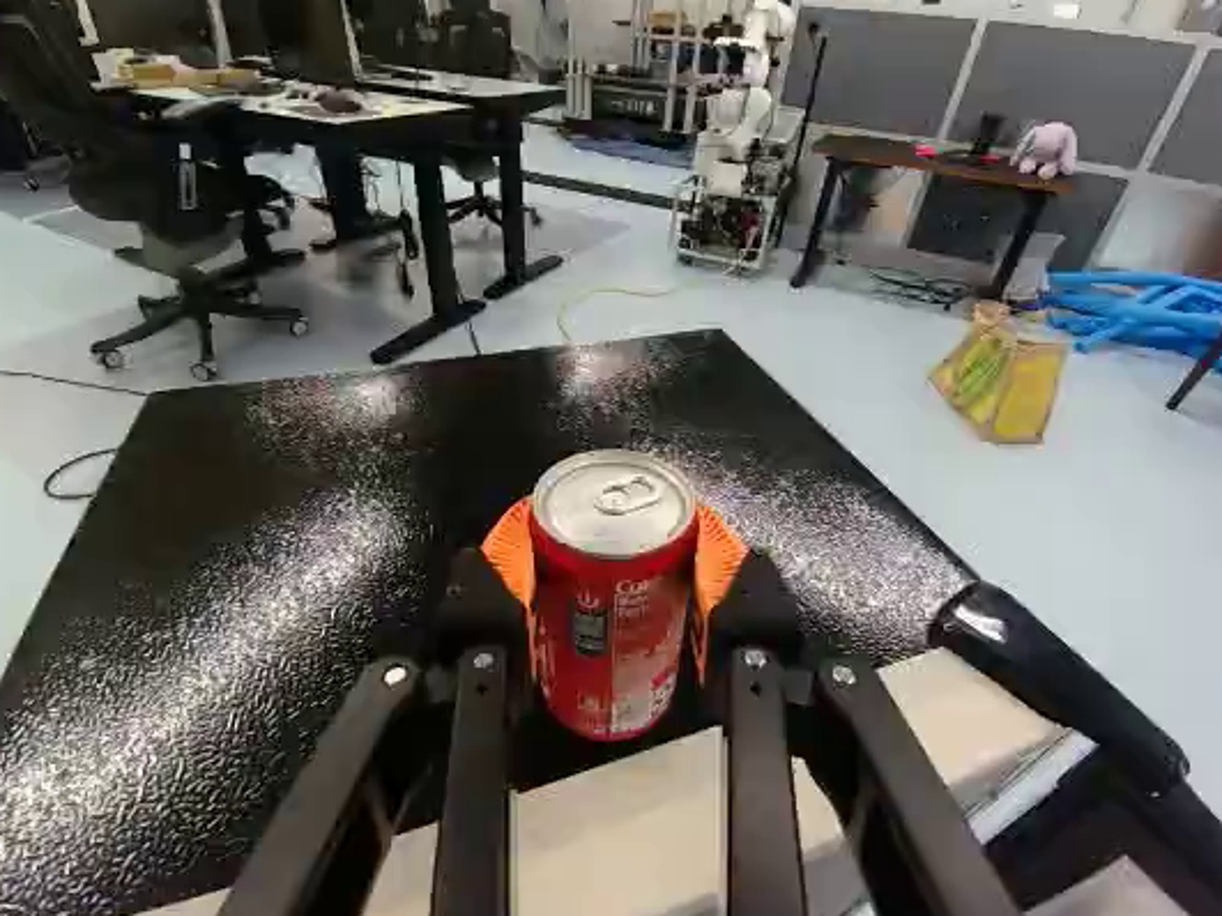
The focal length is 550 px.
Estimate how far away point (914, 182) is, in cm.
280.8
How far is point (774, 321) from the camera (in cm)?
248.0
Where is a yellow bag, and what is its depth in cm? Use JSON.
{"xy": [999, 378], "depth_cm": 180.1}
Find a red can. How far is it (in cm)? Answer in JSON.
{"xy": [611, 512], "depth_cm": 17.7}
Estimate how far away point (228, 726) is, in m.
0.22
